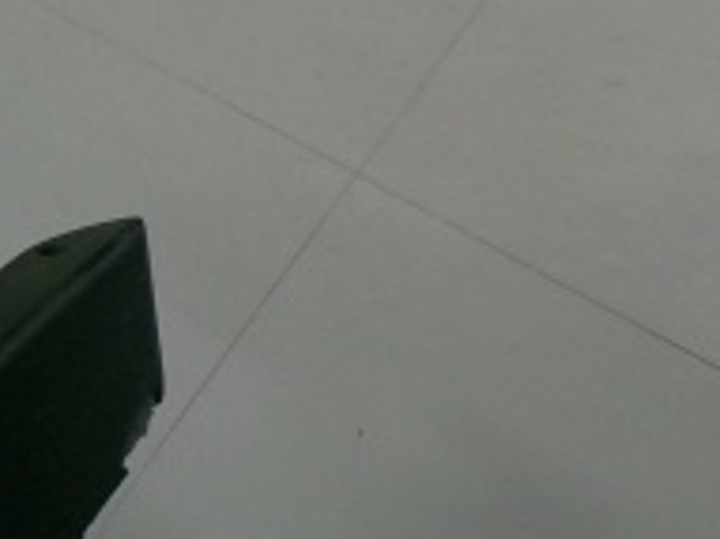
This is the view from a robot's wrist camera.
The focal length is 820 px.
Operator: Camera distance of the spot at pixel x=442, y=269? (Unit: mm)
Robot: 185 mm
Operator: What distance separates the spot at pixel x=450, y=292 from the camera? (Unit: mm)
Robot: 183 mm
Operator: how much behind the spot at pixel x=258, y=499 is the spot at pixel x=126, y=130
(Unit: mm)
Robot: 36 mm
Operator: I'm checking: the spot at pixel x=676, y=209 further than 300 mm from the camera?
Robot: no
